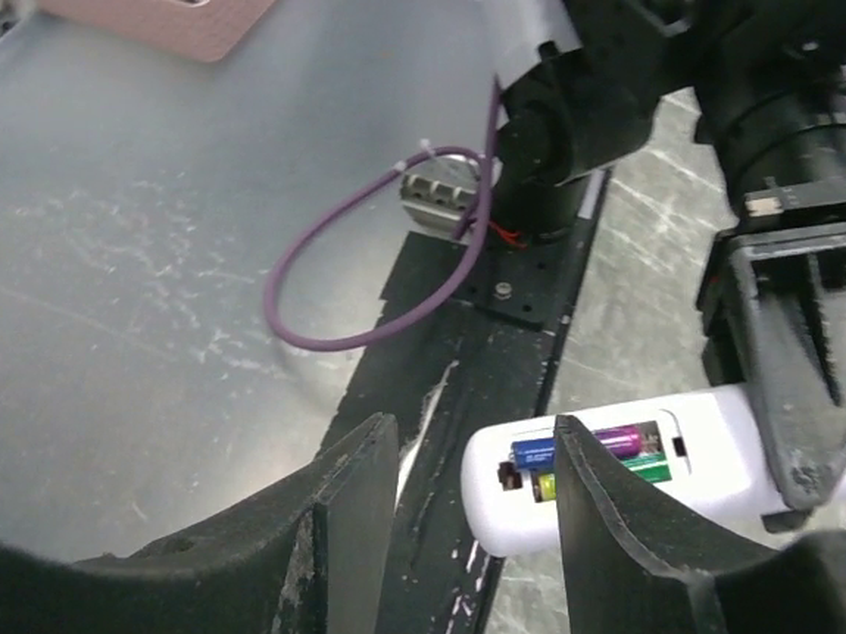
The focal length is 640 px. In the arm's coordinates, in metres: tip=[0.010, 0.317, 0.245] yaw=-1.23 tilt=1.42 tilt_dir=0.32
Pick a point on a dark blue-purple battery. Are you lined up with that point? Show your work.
Dark blue-purple battery: pixel (534, 447)
Where the gripper would land, going straight down: (423, 606)
Gap right in the picture ≈ 0.027 m
Gap up in the picture ≈ 0.020 m
Picture right, in the arm's axes = (cos(yaw), sin(yaw)) = (cos(-1.23), sin(-1.23)) = (0.334, -0.942)
Picture up, in the arm's axes = (-sin(yaw), cos(yaw)) = (0.942, 0.334)
Move = gap right · picture right + gap up · picture up = 0.027 · (0.334, -0.942) + 0.020 · (0.942, 0.334) = (0.028, -0.019) m
Goal = tip + move = (0.010, 0.317) + (0.028, -0.019) = (0.038, 0.298) m
Length of the move = √(0.028² + (-0.019)²) = 0.034 m
Lined up (within 0.02 m)? 0.034 ≥ 0.02, so no
